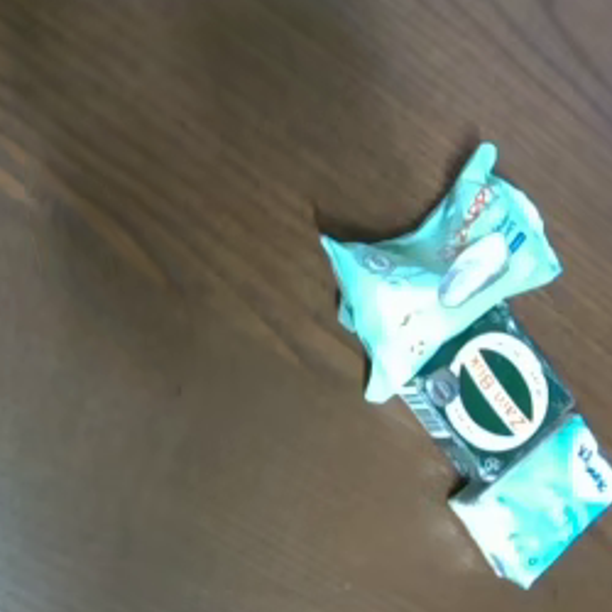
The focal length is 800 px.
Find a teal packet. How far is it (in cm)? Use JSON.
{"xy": [422, 280], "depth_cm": 35.1}
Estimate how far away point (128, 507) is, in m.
0.36
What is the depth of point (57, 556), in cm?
35.1
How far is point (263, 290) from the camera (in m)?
0.37
